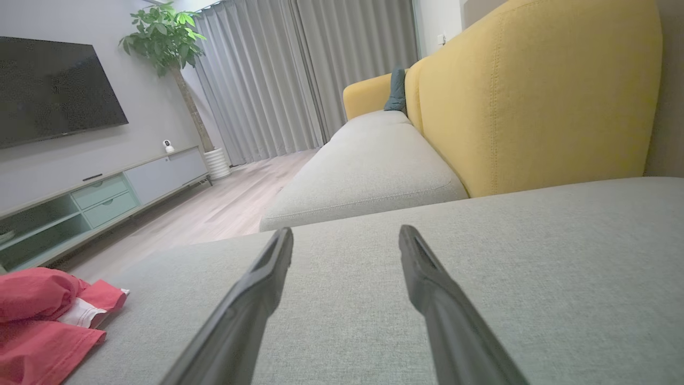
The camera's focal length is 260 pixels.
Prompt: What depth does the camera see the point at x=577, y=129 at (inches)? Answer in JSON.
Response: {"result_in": 18.1}

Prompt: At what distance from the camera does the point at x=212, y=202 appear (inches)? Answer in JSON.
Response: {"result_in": 93.8}

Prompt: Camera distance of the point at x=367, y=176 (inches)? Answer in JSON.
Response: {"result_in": 28.5}

